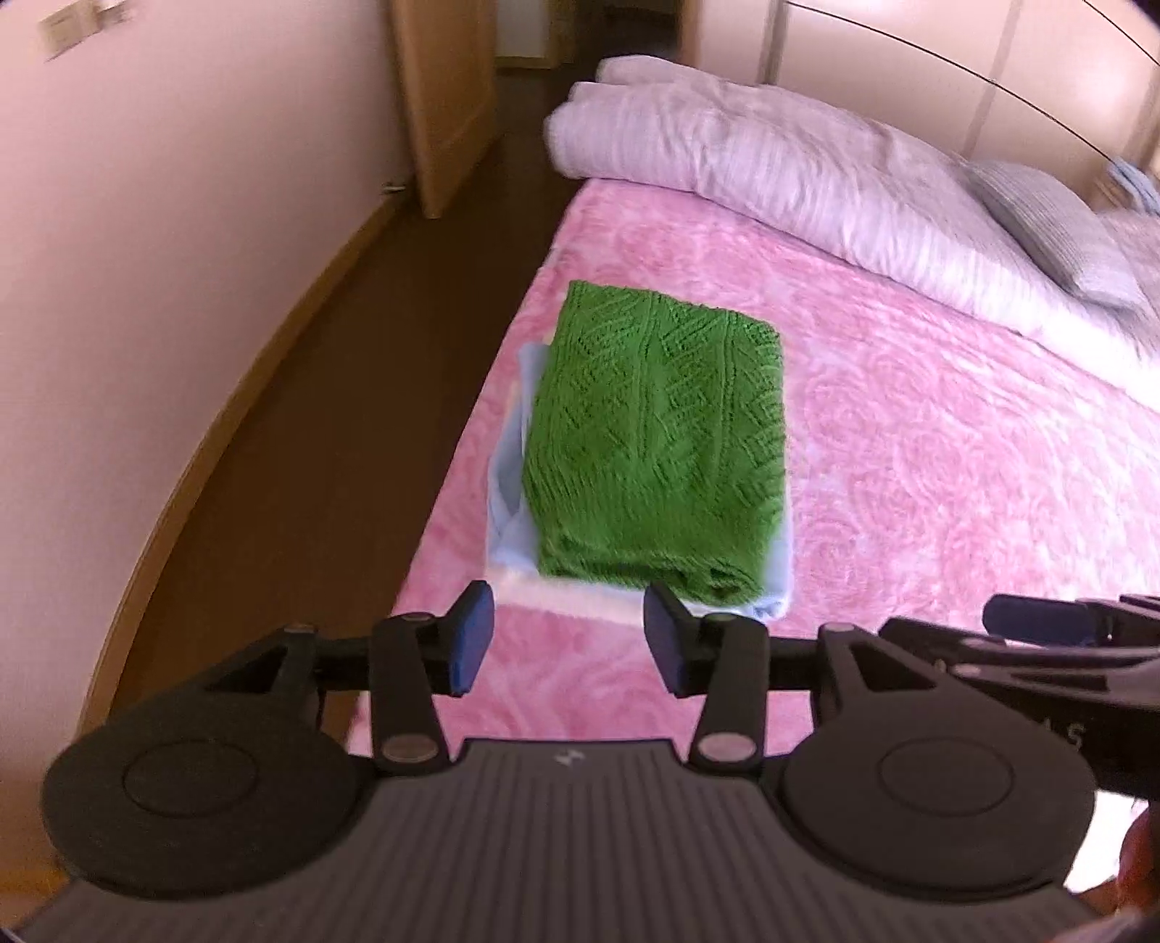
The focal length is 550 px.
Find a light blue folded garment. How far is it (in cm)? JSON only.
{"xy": [507, 500], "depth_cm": 39.4}
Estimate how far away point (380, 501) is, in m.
1.18
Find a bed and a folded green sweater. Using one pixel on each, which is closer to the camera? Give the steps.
Bed: pixel (942, 471), depth: about 52.8 cm
Folded green sweater: pixel (652, 442), depth: about 38.2 cm
Comparison: 38.2 < 52.8
Answer: folded green sweater
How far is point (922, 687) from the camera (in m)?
0.07
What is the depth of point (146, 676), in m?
0.89
